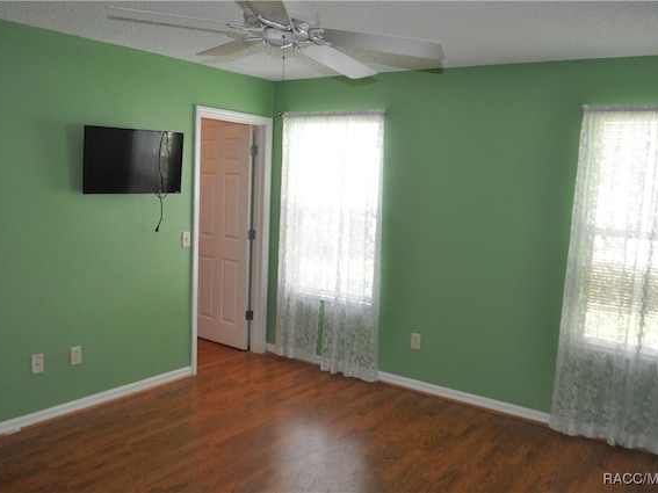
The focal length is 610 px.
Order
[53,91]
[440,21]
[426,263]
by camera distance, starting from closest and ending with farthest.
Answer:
[440,21], [53,91], [426,263]

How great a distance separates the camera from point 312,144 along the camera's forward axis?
4.92 metres

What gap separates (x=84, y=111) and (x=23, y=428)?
6.51ft

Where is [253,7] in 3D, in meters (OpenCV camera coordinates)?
(-0.25, -0.80, 2.03)

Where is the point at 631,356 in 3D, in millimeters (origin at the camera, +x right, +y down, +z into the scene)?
(1825, 665, 3686)

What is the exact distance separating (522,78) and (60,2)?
9.19ft

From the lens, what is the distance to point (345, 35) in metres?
2.26

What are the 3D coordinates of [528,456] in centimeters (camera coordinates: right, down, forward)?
(118, 124, 360)

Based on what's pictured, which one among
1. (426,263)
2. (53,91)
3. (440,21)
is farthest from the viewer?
(426,263)

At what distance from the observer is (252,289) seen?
5.41 m

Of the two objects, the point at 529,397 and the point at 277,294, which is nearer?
the point at 529,397

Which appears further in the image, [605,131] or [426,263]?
[426,263]

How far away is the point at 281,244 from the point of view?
515 cm

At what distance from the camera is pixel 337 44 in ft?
7.77

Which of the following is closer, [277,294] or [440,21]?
[440,21]

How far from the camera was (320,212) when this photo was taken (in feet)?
16.1

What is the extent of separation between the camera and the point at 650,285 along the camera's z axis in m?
3.60

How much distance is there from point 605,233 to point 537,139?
746 millimetres

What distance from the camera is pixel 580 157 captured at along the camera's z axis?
3.75m

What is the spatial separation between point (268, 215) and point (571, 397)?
2795mm

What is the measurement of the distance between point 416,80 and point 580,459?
2754mm

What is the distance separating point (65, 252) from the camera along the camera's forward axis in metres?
3.80

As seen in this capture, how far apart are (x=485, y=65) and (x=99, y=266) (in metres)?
2.93
